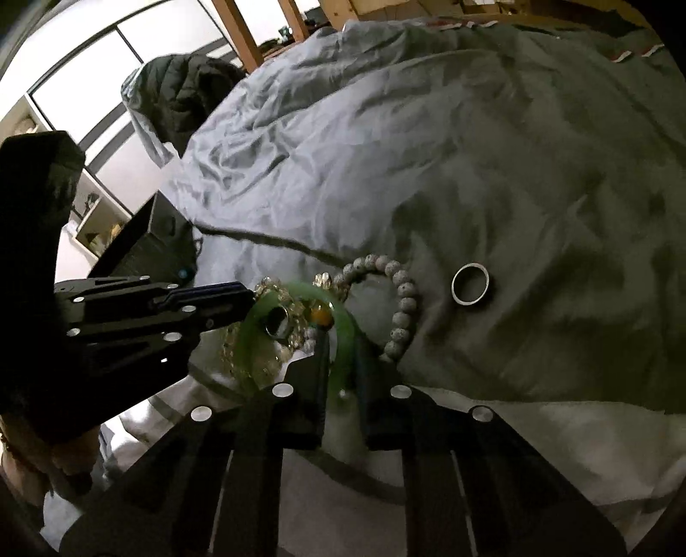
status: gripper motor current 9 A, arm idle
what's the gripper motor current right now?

the gripper motor current is 9 A.

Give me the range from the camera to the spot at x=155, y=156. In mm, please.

About 1089 millimeters

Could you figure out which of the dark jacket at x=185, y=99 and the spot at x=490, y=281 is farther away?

The dark jacket at x=185, y=99

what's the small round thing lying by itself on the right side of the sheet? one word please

ring

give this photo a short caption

gripper reaching for jewelry on a bed

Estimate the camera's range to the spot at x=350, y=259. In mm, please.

About 147 millimeters

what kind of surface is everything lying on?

it's a wrinkled grey fabric, like a bed cover.

